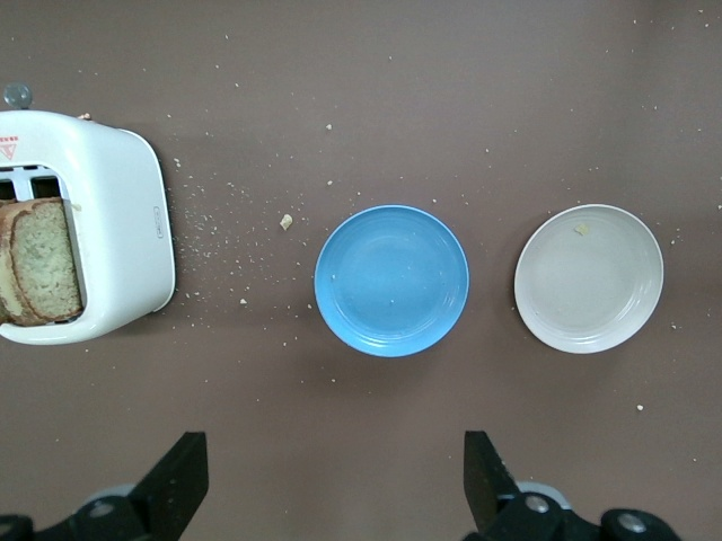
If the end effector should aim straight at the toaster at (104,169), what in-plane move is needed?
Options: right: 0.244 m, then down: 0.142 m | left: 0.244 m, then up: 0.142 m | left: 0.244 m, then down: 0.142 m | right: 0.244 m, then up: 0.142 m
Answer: left: 0.244 m, then up: 0.142 m
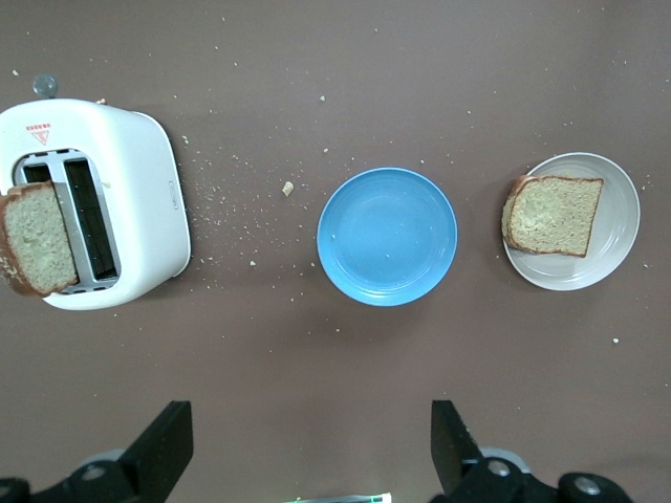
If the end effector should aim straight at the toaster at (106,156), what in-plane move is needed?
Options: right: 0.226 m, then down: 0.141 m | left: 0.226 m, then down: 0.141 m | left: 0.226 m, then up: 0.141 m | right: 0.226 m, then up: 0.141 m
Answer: left: 0.226 m, then up: 0.141 m
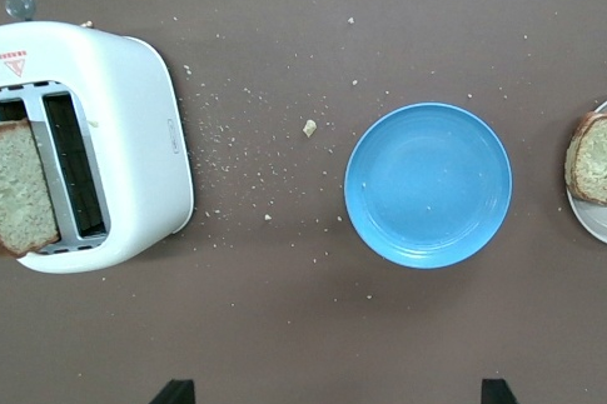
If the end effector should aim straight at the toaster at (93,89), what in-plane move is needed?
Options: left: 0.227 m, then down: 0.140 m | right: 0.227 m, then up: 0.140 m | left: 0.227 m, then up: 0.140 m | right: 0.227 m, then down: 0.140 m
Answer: left: 0.227 m, then up: 0.140 m
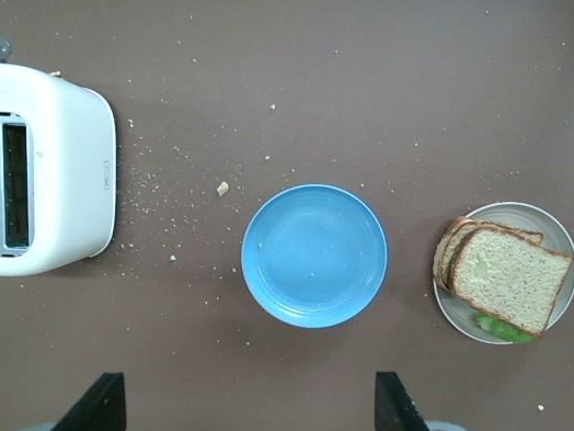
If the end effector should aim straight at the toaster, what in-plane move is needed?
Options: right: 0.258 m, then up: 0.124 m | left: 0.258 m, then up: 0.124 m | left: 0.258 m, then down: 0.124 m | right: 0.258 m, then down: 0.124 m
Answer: left: 0.258 m, then up: 0.124 m
